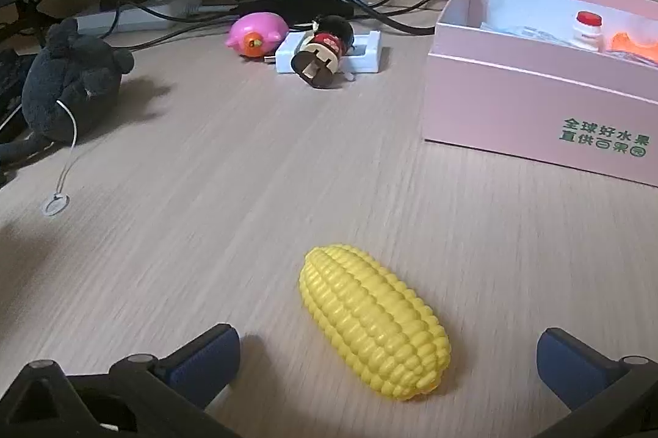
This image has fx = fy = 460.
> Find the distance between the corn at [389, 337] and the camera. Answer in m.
Roughly 0.132 meters.
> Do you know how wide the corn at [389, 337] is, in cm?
I'd put it at 3.1 centimeters.
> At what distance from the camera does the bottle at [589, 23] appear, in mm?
Somewhere near 322 millimeters.
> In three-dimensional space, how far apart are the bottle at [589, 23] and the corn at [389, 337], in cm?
I get 32.0 centimeters.
